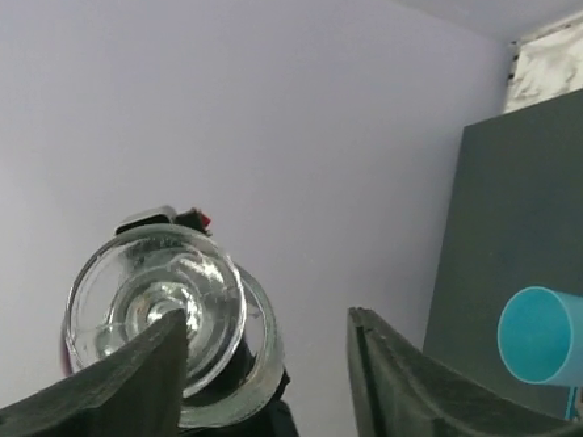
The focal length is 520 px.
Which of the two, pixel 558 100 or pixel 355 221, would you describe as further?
pixel 355 221

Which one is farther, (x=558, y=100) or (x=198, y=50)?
(x=198, y=50)

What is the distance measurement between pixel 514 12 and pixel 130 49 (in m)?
0.55

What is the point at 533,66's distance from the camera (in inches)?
30.18

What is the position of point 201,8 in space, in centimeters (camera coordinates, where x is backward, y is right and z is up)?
(-73.0, -12.4, 29.0)

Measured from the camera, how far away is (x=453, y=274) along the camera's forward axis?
76.3 cm

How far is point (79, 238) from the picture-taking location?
70.4cm

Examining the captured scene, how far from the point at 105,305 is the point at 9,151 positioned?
618mm

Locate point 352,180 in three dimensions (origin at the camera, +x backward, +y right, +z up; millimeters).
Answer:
(-803, 94, 58)

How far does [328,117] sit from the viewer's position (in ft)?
2.58

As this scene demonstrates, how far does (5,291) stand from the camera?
683mm

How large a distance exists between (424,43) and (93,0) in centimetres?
48.7

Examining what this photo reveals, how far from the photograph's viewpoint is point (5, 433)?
0.06m

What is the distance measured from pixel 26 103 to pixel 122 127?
0.403 feet

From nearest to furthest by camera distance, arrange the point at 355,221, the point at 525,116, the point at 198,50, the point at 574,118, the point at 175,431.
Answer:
the point at 175,431
the point at 574,118
the point at 525,116
the point at 198,50
the point at 355,221

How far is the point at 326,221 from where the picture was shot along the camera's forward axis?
796mm

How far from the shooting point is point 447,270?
78.1 centimetres

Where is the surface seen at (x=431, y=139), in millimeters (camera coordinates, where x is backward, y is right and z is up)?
(-835, 224, 125)

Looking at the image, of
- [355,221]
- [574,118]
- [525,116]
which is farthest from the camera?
[355,221]

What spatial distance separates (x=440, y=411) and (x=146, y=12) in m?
0.74

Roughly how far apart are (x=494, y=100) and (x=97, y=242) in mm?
661

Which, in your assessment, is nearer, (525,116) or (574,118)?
(574,118)

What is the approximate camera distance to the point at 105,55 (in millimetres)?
700
